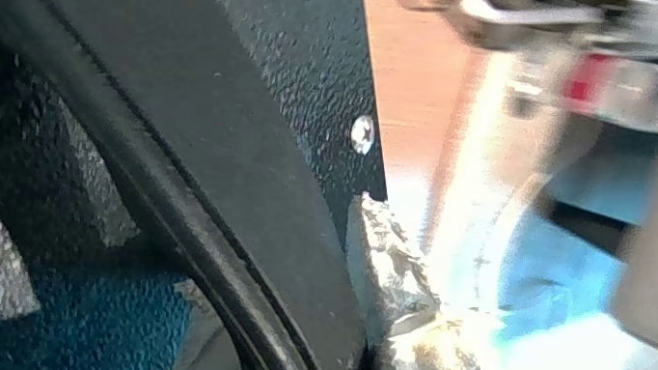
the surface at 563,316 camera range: 1113 mm
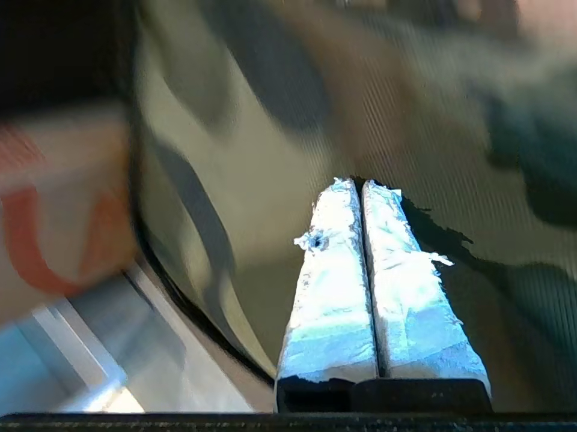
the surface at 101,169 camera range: 350 mm
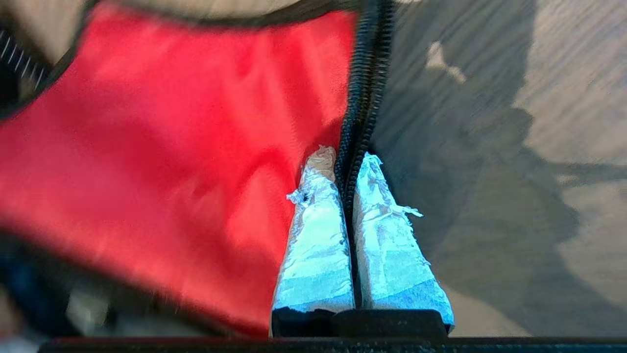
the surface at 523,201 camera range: 224 mm
